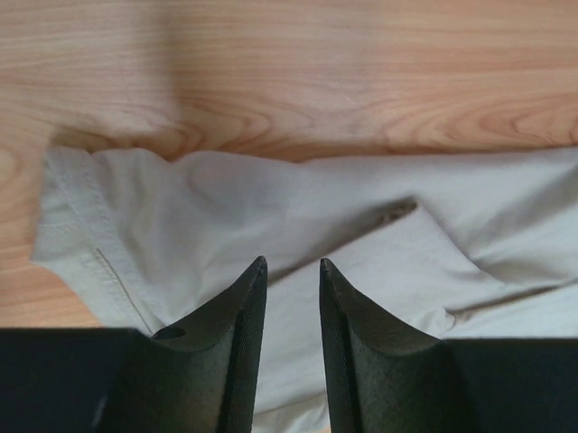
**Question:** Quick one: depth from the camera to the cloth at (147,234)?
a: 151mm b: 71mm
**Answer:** a

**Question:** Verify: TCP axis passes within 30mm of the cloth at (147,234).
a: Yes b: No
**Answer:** b

